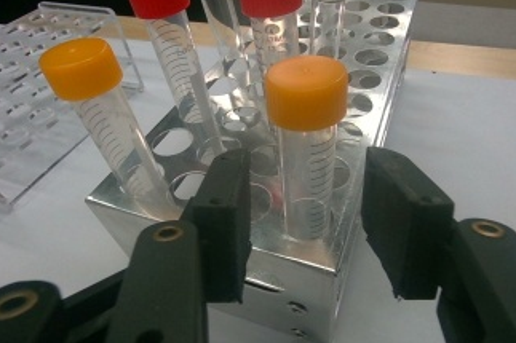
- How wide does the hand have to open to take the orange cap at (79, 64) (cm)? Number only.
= 2.0
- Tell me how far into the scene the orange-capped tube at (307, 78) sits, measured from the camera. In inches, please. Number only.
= 3.2
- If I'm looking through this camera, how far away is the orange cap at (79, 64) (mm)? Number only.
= 99
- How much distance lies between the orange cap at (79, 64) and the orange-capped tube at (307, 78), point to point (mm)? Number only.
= 68
